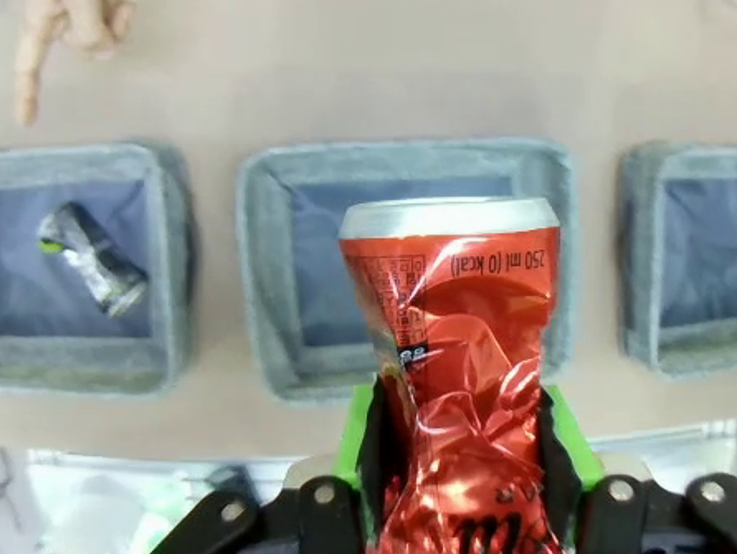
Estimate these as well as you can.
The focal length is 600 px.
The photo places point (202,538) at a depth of 95 mm.
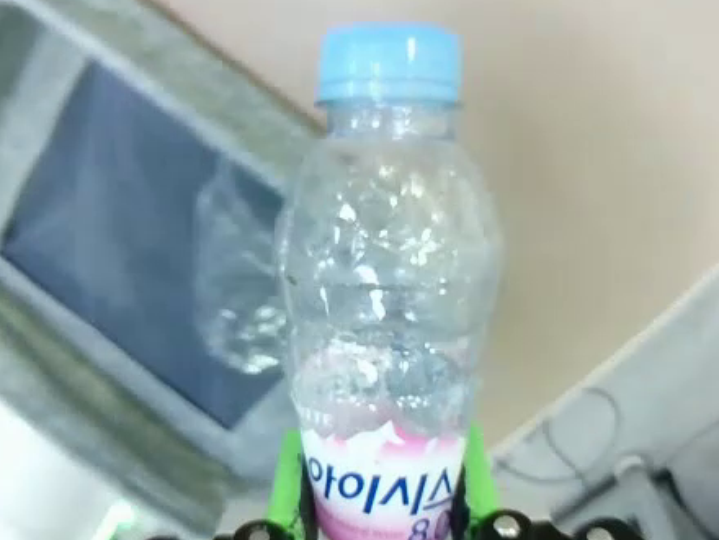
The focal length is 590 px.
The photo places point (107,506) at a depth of 571 mm.
